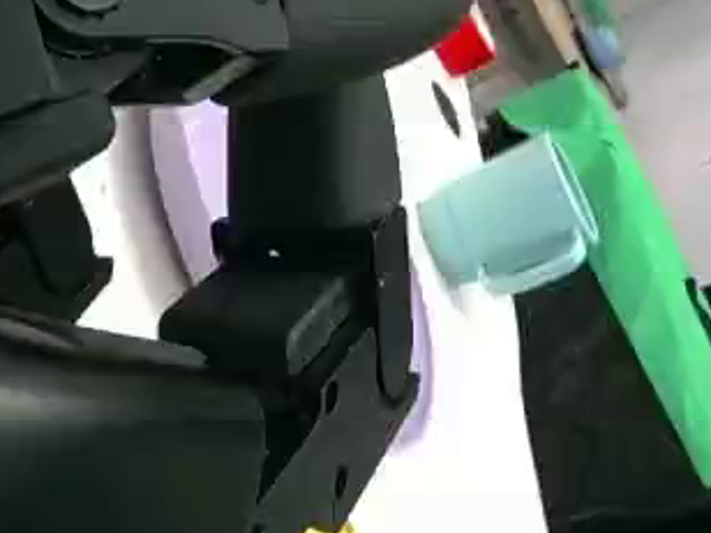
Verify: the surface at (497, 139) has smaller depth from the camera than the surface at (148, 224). No
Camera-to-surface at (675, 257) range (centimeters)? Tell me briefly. Depth: 112.6 cm.
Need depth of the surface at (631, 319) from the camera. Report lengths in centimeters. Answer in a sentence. That's 96.5 cm.
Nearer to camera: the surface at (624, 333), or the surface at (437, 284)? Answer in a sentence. The closer one is the surface at (437, 284).
